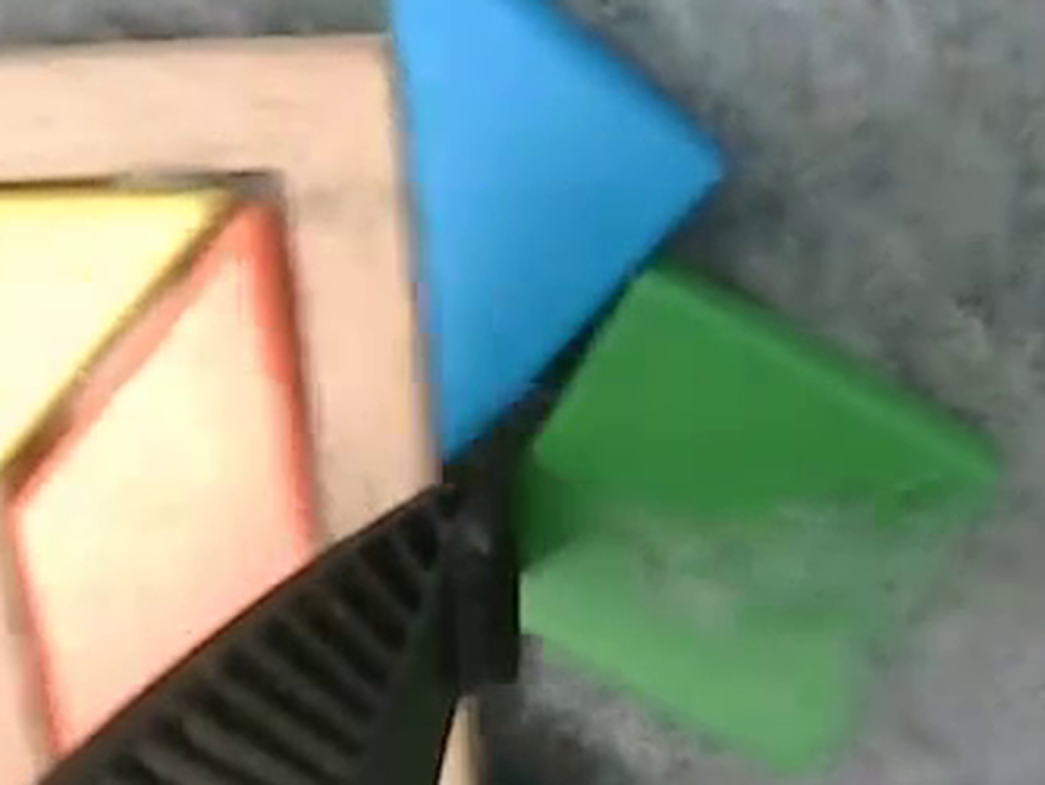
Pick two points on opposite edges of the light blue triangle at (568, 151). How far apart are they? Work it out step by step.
True span: about 2.4 cm
Edge pixels: (406, 168), (703, 137)
Apparent span = sqrt((703 - 406)^2 + (168 - 137)^2) = 299 px
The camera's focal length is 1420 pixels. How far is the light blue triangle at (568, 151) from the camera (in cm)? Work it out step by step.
Depth = focal length * true span / apparent span = 1420 * 2.4 / 299 = 11.4 cm
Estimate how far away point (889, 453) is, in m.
0.122
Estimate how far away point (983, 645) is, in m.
0.137
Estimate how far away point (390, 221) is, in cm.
11.7
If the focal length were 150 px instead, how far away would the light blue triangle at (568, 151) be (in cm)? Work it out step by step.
Depth = focal length * true span / apparent span = 150 * 2.4 / 299 = 1.2 cm
